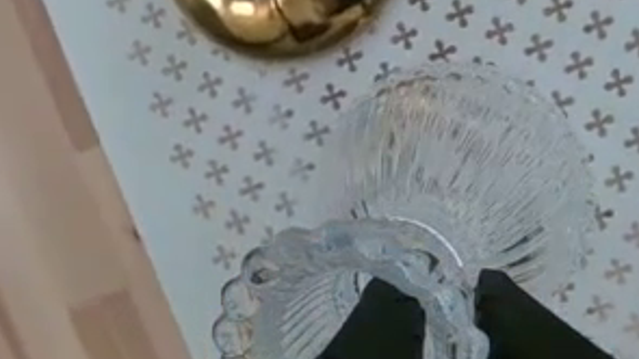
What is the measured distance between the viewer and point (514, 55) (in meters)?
0.181

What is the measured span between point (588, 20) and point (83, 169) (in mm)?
271

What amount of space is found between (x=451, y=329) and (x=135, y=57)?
5.64 inches

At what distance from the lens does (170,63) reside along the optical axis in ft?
0.669

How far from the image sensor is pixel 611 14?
0.173 m

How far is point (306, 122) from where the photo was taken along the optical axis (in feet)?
0.645

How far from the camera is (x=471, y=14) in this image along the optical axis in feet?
0.597

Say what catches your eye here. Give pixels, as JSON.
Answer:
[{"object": "clear glass holder", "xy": [429, 219]}]

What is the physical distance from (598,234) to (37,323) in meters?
0.308

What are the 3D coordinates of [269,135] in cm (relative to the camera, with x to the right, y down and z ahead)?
(-1.3, -1.2, 20.0)

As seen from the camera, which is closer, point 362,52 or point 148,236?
point 362,52

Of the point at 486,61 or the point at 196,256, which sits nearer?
the point at 486,61

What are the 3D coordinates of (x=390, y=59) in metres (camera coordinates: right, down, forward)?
(0.020, -0.032, 0.189)

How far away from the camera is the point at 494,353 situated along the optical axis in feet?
0.253

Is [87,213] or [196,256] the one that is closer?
[196,256]

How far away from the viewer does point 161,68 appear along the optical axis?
20.4cm

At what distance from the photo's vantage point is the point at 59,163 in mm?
371

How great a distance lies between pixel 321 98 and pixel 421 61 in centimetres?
2.9
